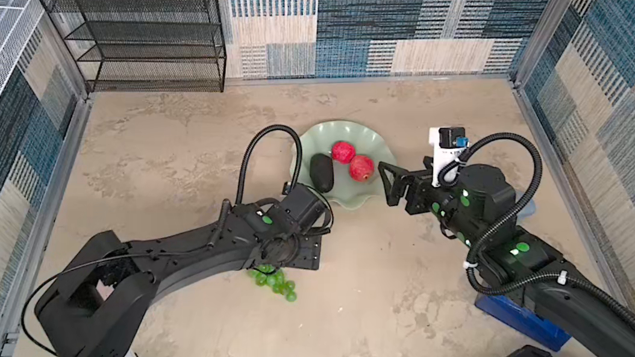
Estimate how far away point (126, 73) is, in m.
1.234
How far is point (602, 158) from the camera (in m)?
0.966
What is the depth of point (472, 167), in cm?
62.6
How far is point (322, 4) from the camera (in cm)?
109.7
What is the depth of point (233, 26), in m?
1.142
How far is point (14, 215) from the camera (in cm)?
95.3
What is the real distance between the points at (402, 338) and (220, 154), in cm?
55.1
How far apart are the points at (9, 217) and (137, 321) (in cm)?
63.3
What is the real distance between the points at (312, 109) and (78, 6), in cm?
60.2
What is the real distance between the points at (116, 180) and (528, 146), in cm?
84.0
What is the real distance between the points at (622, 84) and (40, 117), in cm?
125.1
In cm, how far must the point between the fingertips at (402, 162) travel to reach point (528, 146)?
22.5
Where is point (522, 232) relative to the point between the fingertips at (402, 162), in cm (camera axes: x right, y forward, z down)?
11.7, -18.1, 8.2
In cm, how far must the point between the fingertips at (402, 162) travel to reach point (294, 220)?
24.2
